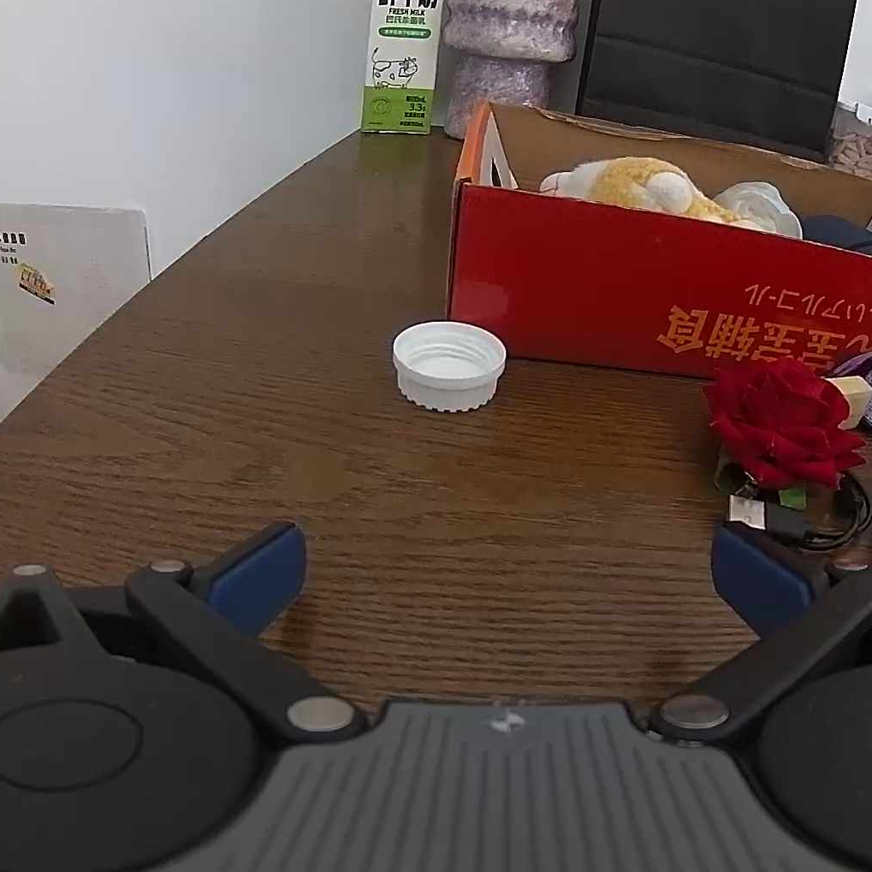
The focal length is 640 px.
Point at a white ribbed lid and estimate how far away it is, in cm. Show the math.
Location: (450, 364)
Edges: (394, 367), (505, 367)
Apparent size = 505 - 394 = 111 px
Actual size ~ 4.0 cm
Depth = focal length * actual size / apparent size = 640 * 4.0 / 111 = 23.1 cm
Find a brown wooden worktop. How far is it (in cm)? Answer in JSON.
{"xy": [431, 531], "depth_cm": 18.3}
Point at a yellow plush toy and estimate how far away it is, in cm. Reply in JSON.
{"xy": [643, 187], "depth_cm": 29.5}
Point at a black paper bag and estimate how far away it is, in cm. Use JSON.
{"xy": [721, 29], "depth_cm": 54.2}
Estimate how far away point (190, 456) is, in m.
0.193
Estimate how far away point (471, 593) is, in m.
0.166
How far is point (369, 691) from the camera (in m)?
0.136
